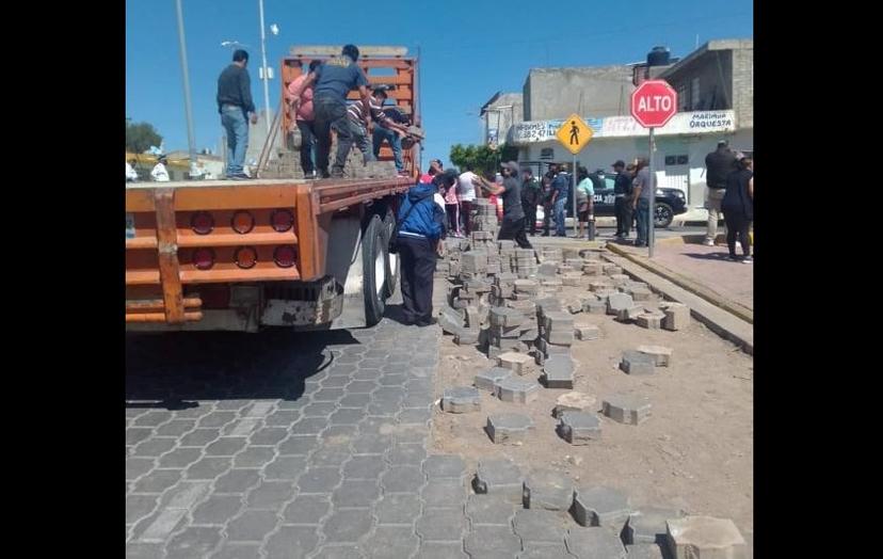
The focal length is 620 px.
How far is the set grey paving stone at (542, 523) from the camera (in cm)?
282.8
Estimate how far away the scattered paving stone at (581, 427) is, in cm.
370.1
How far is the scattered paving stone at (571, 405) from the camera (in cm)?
418.0
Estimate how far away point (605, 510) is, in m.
2.859
